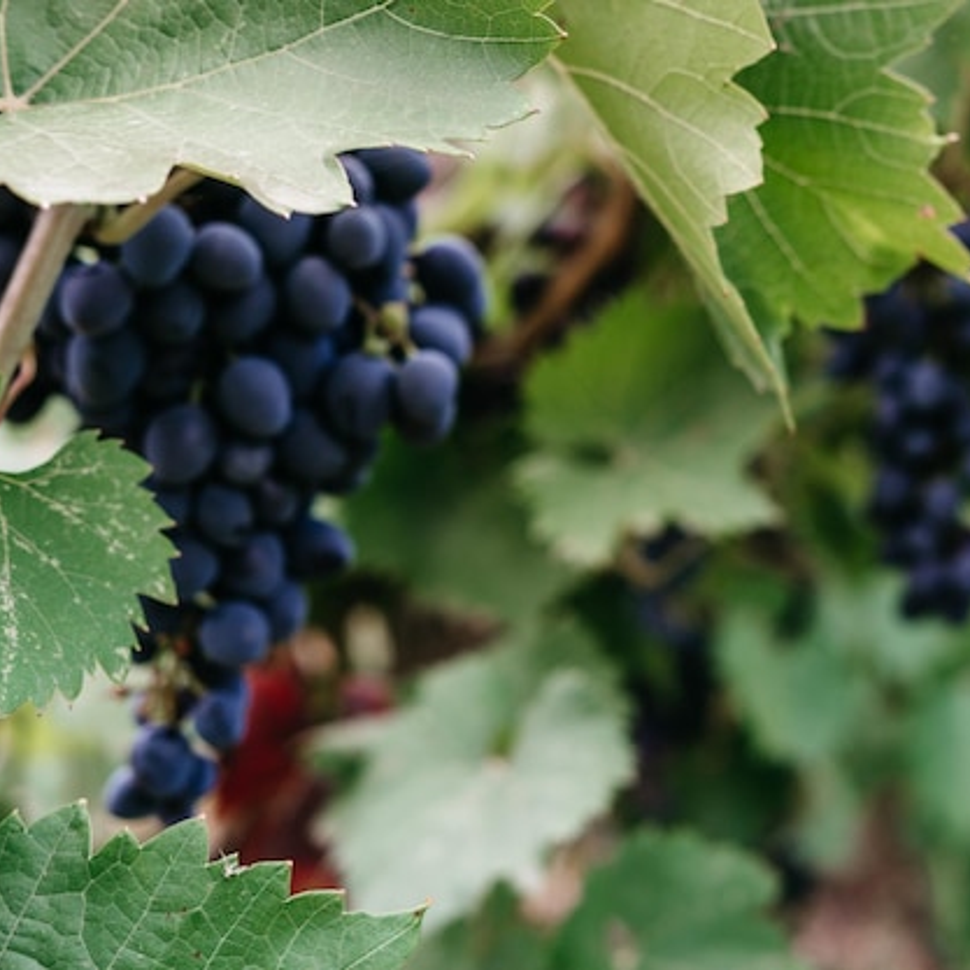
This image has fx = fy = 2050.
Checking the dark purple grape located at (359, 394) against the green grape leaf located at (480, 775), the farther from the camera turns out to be the green grape leaf.
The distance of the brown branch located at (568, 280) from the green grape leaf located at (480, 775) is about 0.142 metres.
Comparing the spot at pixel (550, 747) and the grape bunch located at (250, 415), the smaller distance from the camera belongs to the grape bunch located at (250, 415).
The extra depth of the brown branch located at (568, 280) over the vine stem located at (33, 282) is 0.230 metres.
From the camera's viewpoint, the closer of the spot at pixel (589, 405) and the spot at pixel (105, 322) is the spot at pixel (105, 322).
